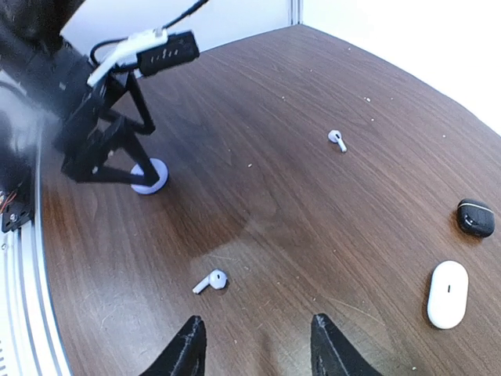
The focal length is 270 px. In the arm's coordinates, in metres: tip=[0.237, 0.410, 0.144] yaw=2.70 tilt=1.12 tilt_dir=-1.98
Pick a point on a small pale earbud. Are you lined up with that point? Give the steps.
Small pale earbud: pixel (218, 280)
Going straight down, the gripper lands at: (270, 352)
Offset right in the picture ≈ -0.045 m
Offset up in the picture ≈ 0.066 m
Picture right, in the arm's axes = (cos(yaw), sin(yaw)) = (cos(2.70), sin(2.70)) = (-0.904, 0.427)
Picture up, in the arm's axes = (-sin(yaw), cos(yaw)) = (-0.427, -0.904)
Move = offset right · picture right + offset up · picture up = -0.045 · (-0.904, 0.427) + 0.066 · (-0.427, -0.904) = (0.012, -0.079) m
Goal = tip + move = (0.237, 0.410) + (0.012, -0.079) = (0.249, 0.331) m
Distance to move = √(0.012² + (-0.079)²) = 0.080 m
Lined up (within 0.02 m)? 0.080 ≥ 0.02, so no
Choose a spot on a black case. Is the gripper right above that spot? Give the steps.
Black case: pixel (475, 215)
Going straight down, the gripper lands at: (270, 352)
Offset right in the picture ≈ 0.240 m
Offset up in the picture ≈ 0.103 m
Picture right, in the arm's axes = (cos(yaw), sin(yaw)) = (cos(2.70), sin(2.70)) = (-0.904, 0.427)
Picture up, in the arm's axes = (-sin(yaw), cos(yaw)) = (-0.427, -0.904)
Move = offset right · picture right + offset up · picture up = 0.240 · (-0.904, 0.427) + 0.103 · (-0.427, -0.904) = (-0.261, 0.009) m
Goal = tip + move = (0.237, 0.410) + (-0.261, 0.009) = (-0.024, 0.419) m
Distance to move = √((-0.261)² + 0.009²) = 0.261 m
Lined up (within 0.02 m)? 0.261 ≥ 0.02, so no
